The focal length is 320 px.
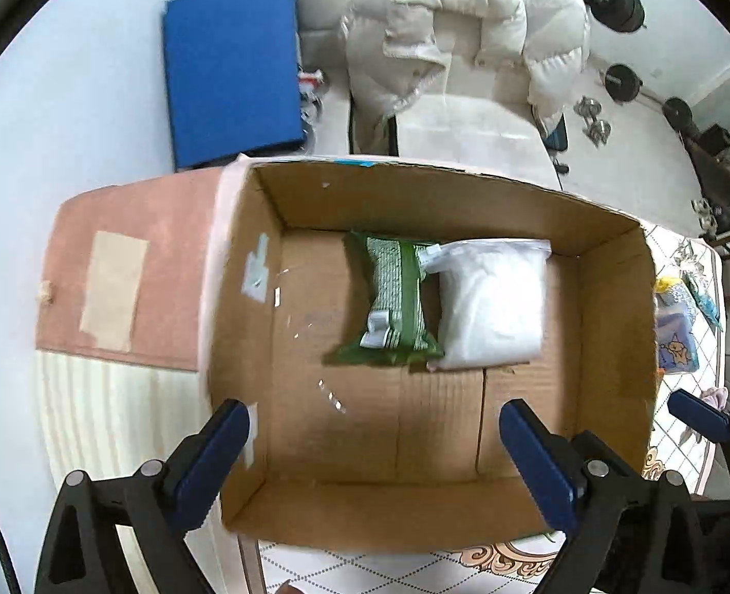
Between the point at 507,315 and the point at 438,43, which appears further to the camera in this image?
the point at 438,43

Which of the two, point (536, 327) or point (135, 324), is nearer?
point (536, 327)

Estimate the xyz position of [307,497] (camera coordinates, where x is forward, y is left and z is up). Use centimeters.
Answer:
(22.5, 5.0, -16.8)

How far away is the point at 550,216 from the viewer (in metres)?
0.225

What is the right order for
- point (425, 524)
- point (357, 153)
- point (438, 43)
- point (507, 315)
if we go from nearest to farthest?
point (425, 524) < point (507, 315) < point (438, 43) < point (357, 153)

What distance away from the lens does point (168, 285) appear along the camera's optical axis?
29.1 centimetres

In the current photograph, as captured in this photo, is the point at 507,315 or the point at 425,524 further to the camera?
the point at 507,315

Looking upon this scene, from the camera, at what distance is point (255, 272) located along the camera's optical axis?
0.759ft

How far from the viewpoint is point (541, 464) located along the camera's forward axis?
0.071m

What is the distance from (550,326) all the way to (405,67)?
0.609m

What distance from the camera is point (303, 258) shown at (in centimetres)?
29.1

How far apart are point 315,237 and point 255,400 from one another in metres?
0.157

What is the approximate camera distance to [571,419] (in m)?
0.273

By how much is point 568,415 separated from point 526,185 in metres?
0.248

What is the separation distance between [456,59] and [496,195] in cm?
62.5

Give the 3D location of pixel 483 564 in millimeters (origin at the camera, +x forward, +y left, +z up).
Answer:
(253, -139, -316)

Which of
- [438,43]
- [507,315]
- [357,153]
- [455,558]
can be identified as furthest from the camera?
[357,153]

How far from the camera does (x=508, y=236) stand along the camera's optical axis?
0.272m

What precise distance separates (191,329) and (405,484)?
26.0 cm

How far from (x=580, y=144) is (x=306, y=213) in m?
1.618

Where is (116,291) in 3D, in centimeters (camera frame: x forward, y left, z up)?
(28.3, 29.0, 1.0)

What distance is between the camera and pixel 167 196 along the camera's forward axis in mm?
305

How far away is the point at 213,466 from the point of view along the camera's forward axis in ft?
0.257
